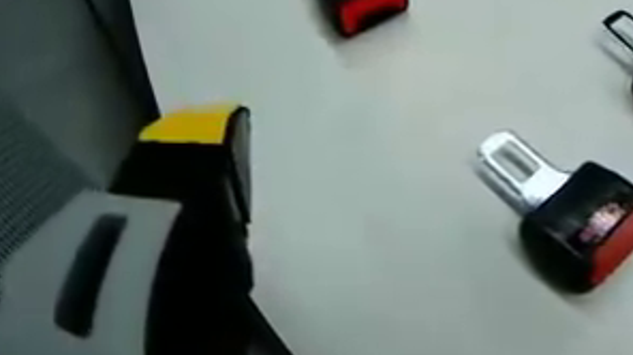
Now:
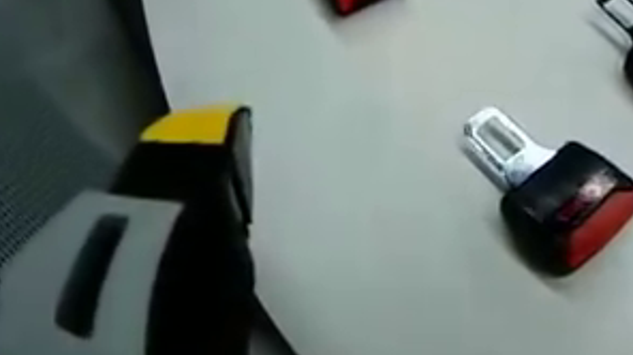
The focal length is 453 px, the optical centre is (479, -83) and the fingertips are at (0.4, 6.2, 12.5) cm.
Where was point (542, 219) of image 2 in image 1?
[565, 239]
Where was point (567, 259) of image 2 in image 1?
[589, 277]
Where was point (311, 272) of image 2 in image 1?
[321, 297]
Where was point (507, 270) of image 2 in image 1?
[526, 289]
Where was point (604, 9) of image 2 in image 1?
[610, 30]
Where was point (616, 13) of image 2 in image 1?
[623, 34]
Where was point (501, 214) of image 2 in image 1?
[519, 236]
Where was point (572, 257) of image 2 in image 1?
[593, 275]
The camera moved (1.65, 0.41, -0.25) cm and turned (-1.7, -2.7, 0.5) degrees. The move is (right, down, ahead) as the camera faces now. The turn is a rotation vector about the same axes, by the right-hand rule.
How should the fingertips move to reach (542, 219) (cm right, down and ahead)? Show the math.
Same point in image 1: (565, 239)
Lens distortion: too large to triangulate
Estimated depth ≈ 14.5 cm
Right of the camera ≈ 2.4 cm
Down from the camera ≈ 11.6 cm
From the fingertips = (right, down, depth) - fingertips = (2.4, 11.6, 14.5) - (0.4, 6.2, 12.5) = (2.0, 5.4, 2.0) cm
If I closed now, would that point be between the fingertips? no
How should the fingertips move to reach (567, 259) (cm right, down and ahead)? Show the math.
Same point in image 1: (589, 277)
Lens distortion: too large to triangulate
Estimated depth ≈ 13.6 cm
Right of the camera ≈ 3.4 cm
Down from the camera ≈ 13.2 cm
From the fingertips = (right, down, depth) - fingertips = (3.4, 13.2, 13.6) - (0.4, 6.2, 12.5) = (3.0, 7.0, 1.1) cm
If I closed now, would that point be between the fingertips? no
